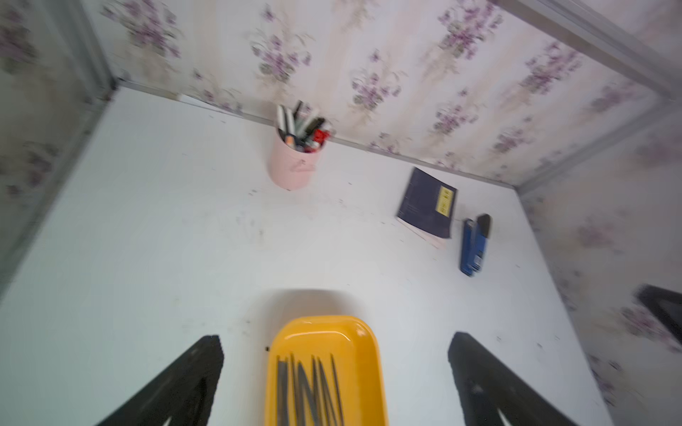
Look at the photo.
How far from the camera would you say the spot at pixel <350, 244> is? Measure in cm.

50.6

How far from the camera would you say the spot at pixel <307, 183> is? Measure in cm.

51.8

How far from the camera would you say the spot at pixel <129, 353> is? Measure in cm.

31.6

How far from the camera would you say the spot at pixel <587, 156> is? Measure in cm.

71.6

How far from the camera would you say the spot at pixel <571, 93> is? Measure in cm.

56.1

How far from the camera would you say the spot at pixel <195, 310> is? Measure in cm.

36.2

